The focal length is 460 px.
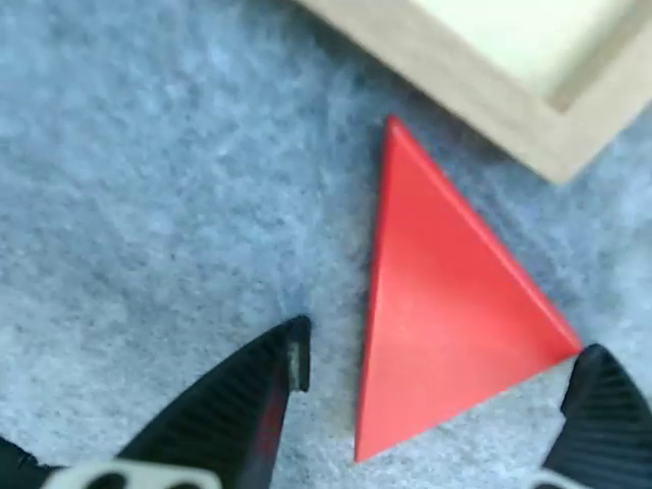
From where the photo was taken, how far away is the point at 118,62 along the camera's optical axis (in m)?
0.085

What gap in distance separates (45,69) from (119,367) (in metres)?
0.079

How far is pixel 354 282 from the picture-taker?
0.107 m

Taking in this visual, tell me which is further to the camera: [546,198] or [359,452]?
[359,452]

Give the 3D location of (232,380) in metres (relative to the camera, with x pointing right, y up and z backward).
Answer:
(-0.022, -0.028, -0.095)

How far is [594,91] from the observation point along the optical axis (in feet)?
0.240

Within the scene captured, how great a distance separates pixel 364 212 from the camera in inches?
3.84

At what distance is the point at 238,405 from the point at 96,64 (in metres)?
0.070

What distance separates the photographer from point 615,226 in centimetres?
9.4

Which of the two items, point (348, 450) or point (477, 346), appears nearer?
point (477, 346)

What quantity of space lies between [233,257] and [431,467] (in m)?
0.090

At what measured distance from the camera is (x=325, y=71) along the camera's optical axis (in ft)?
0.274

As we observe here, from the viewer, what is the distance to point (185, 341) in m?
0.121

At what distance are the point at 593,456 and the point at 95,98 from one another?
0.112m

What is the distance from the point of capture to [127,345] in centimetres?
12.3

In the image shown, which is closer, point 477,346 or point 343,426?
point 477,346

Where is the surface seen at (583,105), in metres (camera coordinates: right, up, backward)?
(0.039, 0.022, -0.074)

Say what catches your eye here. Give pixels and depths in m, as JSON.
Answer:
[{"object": "red triangle", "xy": [439, 295], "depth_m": 0.097}]
